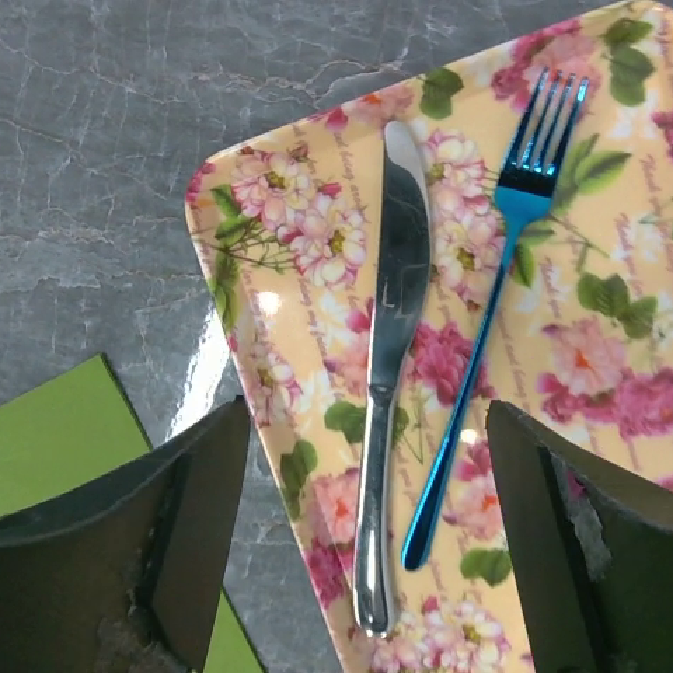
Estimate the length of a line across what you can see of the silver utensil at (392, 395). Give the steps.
True size ≈ 22.0 cm
Edges: (375, 634), (412, 137)
Size in the image = √((412 − 375)² + (634 − 137)²) = 498 px
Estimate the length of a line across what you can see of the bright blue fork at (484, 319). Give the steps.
True size ≈ 22.1 cm
Edges: (407, 567), (562, 72)
Size in the image = √((562 − 407)² + (567 − 72)²) = 519 px
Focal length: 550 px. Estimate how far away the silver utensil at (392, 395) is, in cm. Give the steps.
Depth = focal length × true size / size in the image = 550 × 22.0 / 498 = 24.3 cm
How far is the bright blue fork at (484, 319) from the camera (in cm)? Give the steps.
Depth = focal length × true size / size in the image = 550 × 22.1 / 519 = 23.4 cm
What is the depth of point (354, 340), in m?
0.241
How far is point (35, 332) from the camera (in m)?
0.258
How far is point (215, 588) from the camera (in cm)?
11.9
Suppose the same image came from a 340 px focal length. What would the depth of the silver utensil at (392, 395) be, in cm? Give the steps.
Depth = focal length × true size / size in the image = 340 × 22.0 / 498 = 15.0 cm
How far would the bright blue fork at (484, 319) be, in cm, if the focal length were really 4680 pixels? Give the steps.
Depth = focal length × true size / size in the image = 4680 × 22.1 / 519 = 199.3 cm
